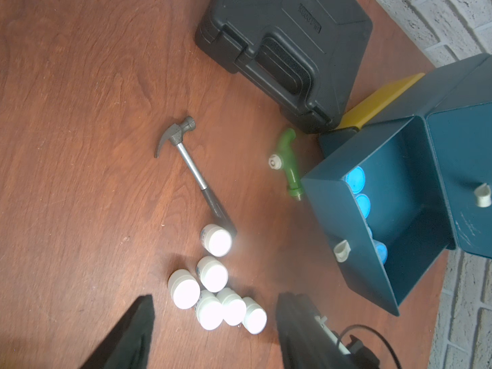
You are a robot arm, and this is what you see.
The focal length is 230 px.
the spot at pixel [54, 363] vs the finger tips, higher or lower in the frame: Lower.
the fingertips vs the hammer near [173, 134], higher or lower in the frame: Lower.
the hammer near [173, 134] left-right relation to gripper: Left.
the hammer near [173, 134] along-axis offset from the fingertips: 21.2 cm.
